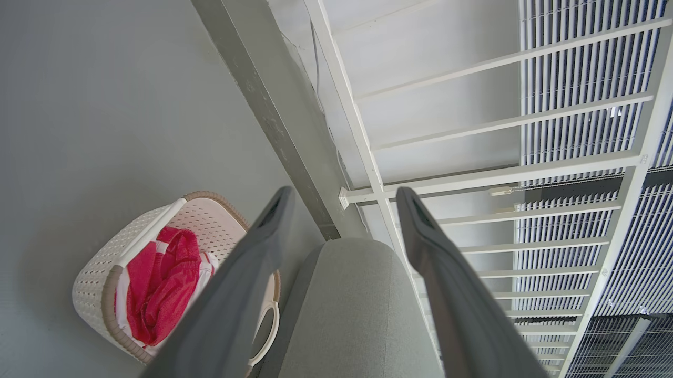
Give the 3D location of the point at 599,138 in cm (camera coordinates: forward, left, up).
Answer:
(74.2, -80.3, 12.8)

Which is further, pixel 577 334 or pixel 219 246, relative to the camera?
pixel 577 334

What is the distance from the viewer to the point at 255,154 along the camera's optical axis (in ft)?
2.38

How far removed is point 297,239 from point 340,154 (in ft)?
1.61

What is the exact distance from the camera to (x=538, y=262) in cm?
110.3

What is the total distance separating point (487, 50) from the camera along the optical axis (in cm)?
83.3

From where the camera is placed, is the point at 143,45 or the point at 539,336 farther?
the point at 539,336

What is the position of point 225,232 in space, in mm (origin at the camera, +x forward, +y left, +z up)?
(472, 203, -96)

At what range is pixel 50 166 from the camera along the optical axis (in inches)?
12.84

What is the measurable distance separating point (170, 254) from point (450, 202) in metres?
1.13

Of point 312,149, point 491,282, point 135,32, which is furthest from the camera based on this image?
point 491,282

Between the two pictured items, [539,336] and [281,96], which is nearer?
[281,96]

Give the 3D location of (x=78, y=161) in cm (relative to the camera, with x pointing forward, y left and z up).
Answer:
(35.7, 37.5, 2.7)

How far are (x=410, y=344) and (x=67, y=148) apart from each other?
754mm

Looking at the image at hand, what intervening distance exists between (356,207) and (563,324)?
1.22 meters

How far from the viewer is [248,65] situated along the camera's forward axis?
66.2cm

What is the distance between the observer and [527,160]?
84.5 cm

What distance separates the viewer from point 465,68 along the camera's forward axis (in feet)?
2.24

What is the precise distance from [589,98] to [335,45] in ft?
2.36

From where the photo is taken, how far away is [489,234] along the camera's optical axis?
1.15m

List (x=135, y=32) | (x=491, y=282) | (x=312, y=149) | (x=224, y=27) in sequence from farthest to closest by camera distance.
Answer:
1. (x=491, y=282)
2. (x=312, y=149)
3. (x=224, y=27)
4. (x=135, y=32)

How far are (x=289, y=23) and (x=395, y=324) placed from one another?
0.94m

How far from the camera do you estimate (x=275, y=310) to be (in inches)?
18.87
